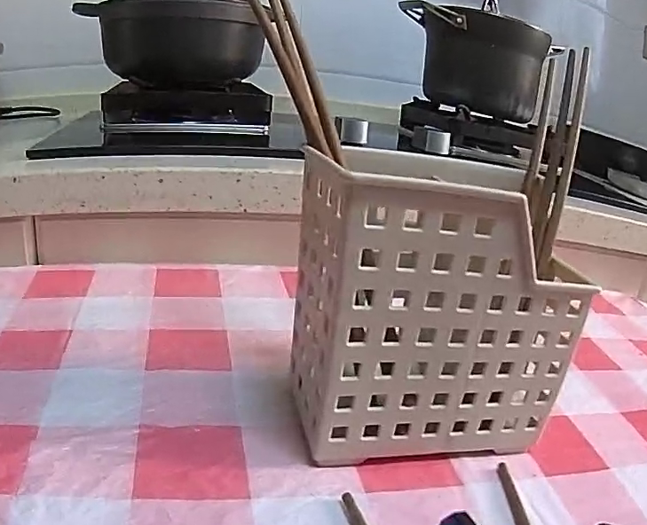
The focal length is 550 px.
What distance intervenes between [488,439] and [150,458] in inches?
7.22

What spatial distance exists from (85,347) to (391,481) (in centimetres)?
22.1

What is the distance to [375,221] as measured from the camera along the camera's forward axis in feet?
0.727

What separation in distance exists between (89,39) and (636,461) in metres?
1.033

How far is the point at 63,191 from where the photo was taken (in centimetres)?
43.6

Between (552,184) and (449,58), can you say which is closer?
(552,184)

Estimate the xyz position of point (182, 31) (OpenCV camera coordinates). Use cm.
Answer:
(-15.7, -29.2, 62.1)

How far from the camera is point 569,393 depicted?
37.4 cm

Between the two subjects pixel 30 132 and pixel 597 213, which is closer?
pixel 597 213

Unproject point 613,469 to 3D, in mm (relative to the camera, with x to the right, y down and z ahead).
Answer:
(189, 116, 293)

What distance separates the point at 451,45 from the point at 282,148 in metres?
0.360

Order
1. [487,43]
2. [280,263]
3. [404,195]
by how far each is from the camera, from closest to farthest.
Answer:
[404,195] → [280,263] → [487,43]

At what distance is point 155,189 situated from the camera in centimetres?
45.5

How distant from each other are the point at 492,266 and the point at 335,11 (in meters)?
0.914

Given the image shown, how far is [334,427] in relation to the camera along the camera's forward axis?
0.255m

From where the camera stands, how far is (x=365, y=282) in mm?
229

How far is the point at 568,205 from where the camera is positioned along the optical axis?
577 millimetres

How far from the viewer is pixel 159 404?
0.294m

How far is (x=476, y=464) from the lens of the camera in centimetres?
28.3

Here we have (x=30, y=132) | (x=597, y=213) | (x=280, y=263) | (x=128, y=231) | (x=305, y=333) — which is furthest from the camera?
(x=30, y=132)

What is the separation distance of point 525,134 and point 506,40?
14.3 cm

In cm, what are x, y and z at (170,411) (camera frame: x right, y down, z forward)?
(-8.5, 8.3, 29.2)

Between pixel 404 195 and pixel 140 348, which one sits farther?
pixel 140 348
